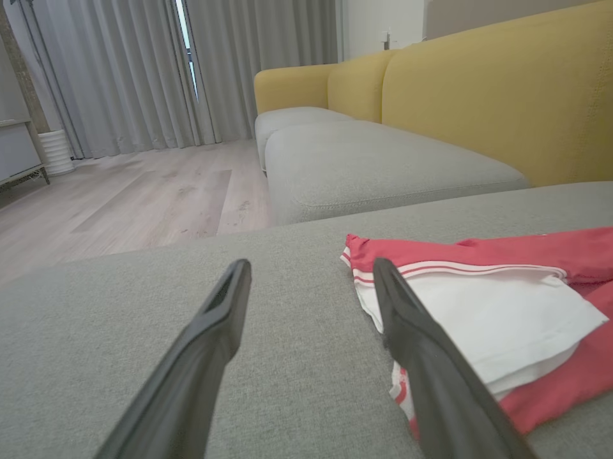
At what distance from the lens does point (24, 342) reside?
26.0 cm

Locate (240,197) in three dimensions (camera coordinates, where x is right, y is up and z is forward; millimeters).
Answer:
(-365, 179, 1746)

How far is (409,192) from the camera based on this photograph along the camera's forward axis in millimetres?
630

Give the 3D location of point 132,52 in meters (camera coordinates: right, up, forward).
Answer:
(-1.703, 1.738, 3.081)

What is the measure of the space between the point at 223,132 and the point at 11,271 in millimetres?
2642

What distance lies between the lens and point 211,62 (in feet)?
10.570

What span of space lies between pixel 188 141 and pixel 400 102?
2712 millimetres

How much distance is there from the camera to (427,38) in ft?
5.438

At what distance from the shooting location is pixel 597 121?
0.594 metres

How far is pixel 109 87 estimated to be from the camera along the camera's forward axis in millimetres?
3153

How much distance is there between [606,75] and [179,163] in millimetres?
2684

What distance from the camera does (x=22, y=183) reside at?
254.7 centimetres

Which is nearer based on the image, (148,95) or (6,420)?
(6,420)

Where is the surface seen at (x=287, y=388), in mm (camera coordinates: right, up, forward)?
(-12, -101, 194)

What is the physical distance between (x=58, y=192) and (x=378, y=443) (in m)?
2.717

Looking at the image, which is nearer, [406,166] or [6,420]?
[6,420]

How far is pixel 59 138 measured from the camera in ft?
8.584

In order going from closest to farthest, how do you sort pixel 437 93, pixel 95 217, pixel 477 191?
pixel 477 191, pixel 437 93, pixel 95 217

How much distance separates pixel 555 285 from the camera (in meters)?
0.209

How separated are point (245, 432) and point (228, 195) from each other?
1692 millimetres

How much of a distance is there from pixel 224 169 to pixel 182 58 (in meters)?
1.618

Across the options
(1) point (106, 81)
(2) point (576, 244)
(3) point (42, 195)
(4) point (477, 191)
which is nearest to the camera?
(2) point (576, 244)

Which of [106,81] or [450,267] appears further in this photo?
[106,81]
